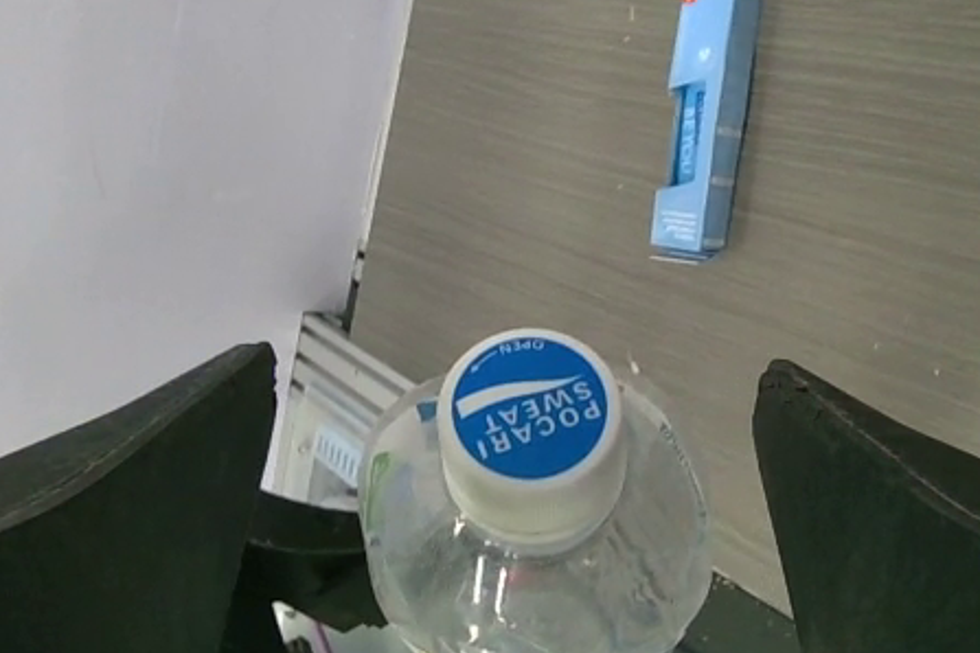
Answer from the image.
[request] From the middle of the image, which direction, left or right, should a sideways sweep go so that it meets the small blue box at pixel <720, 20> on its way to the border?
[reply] Right.
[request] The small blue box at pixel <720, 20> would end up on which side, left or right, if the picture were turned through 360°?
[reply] Right.
